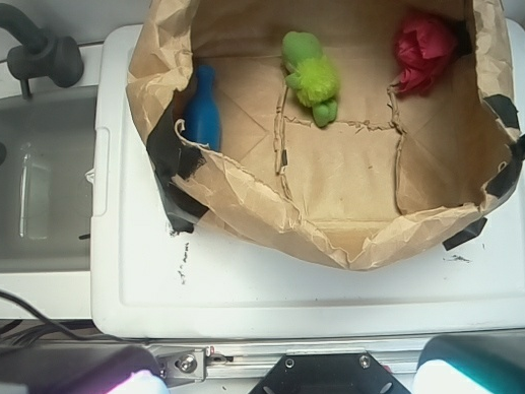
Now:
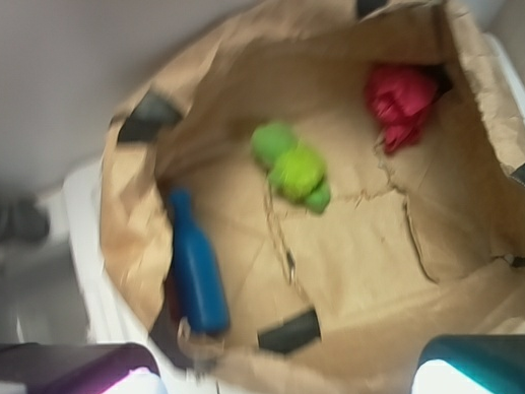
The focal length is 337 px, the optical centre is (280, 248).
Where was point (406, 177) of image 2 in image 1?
[408, 121]
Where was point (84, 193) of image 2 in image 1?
[123, 51]
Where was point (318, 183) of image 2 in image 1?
[328, 98]
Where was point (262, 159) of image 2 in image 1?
[286, 62]
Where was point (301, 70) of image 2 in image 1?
out of view
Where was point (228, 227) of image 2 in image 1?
[240, 115]
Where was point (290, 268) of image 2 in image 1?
[282, 164]
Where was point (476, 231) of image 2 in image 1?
[453, 183]
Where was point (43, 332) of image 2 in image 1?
[48, 161]
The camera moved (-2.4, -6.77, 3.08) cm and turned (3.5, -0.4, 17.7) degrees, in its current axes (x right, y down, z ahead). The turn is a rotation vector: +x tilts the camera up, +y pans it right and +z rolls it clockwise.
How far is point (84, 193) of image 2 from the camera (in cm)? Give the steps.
In image 1: (123, 51)
Lens distortion: too large to triangulate
Estimated depth ≈ 28.8 cm
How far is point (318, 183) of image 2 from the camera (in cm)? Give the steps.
In image 1: (328, 98)
Lens distortion: small
With the camera's turn undone = (328, 98) rotated by (-3.5, 0.4, -17.7) degrees = (286, 114)
Shift in y = 114 − 183 = -69 px
Pixels from centre = 114 − 248 = -134 px
Depth = (focal length × move down − pixels from centre × move ahead) / shift = (337 × (-6.77) − (-134) × 3.08) / (-69) = (-2281.49 − (-412.72)) / (-69) = -1868.77 / (-69) = 27.1 cm
